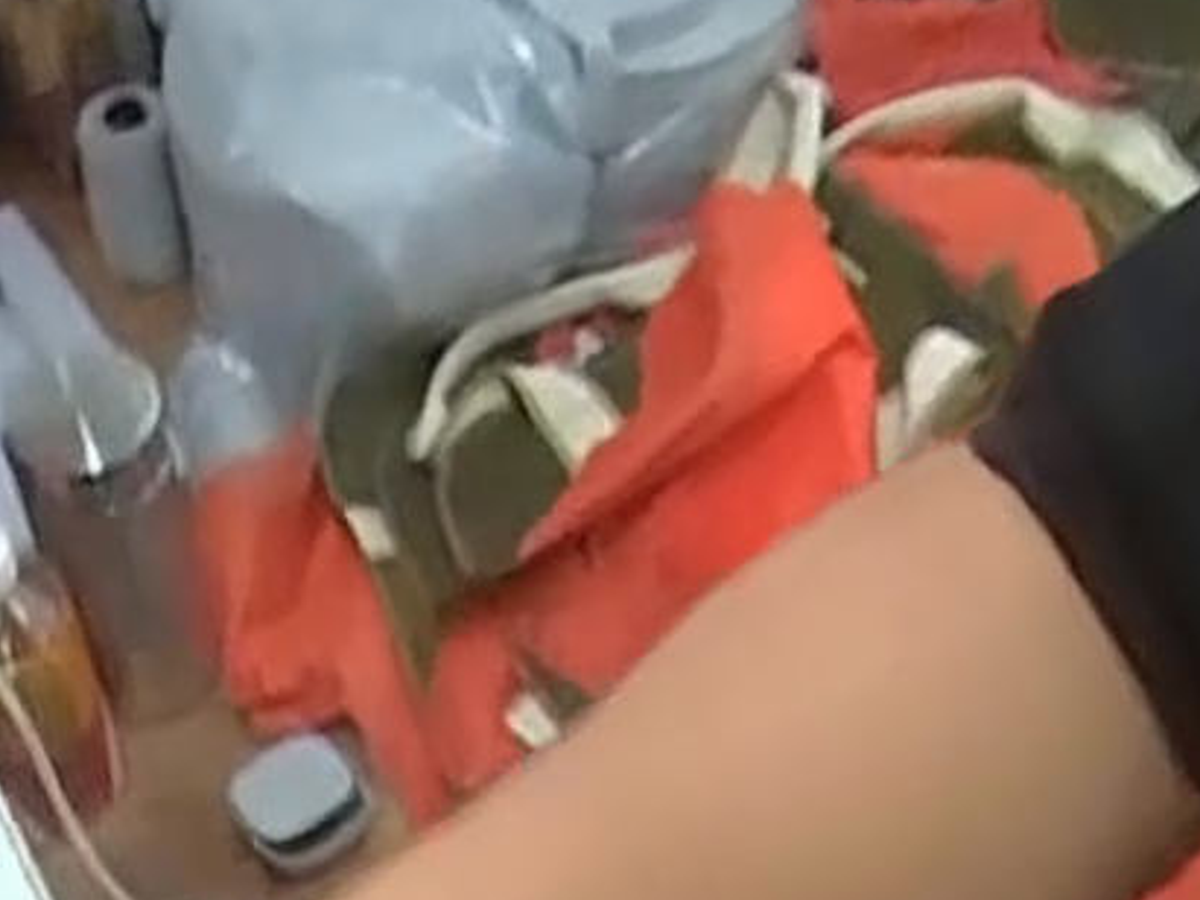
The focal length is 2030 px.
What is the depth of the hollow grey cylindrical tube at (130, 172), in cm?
122.4
